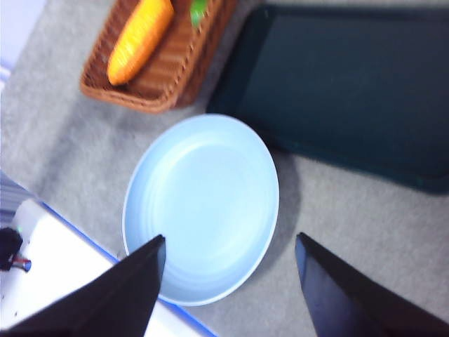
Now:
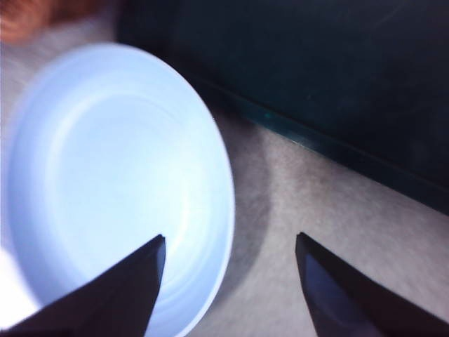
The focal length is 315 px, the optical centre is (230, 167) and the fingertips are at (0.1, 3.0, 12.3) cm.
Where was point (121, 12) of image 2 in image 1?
[209, 101]
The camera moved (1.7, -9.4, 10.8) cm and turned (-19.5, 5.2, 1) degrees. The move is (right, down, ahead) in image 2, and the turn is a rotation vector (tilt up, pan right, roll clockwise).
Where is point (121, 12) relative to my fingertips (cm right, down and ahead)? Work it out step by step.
Same point in image 1: (209, 101)
Lens distortion: small
Corrected for the turn = (209, 101) rotated by (19.5, -5.2, -1) degrees = (172, -26)
Shift in x = 172 - 121 = 51 px
Pixels from centre = 172 - 230 = -58 px
Depth = (focal length * move right - pixels from centre * move ahead) / shift = (315 * 1.7 - (-58) * 10.8) / 51 = (535.5 - (-626.4)) / 51 = 1161.9 / 51 = 22.8 cm
Right of the camera ~ -7.7 cm
Down from the camera ~ -11.1 cm
From the fingertips = (right, down, depth) - fingertips = (-7.7, -11.1, 22.8) - (0.1, 3.0, 12.3) = (-7.8, -14.1, 10.5) cm
Between the fingers? no
